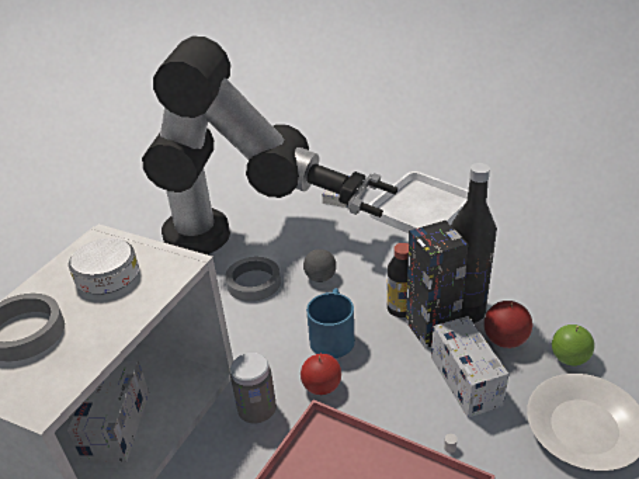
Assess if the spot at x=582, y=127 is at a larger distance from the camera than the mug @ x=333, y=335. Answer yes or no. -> Yes
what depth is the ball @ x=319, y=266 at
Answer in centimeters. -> Looks like 126 centimeters.
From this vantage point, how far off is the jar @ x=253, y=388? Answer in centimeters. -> 100 centimeters from the camera.
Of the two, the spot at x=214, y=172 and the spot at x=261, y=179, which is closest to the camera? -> The spot at x=261, y=179, by the look of it.
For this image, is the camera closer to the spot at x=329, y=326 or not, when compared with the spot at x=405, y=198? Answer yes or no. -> Yes
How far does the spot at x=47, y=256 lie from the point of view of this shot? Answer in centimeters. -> I'd say 142 centimeters.
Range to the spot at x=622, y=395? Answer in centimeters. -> About 102 centimeters from the camera.
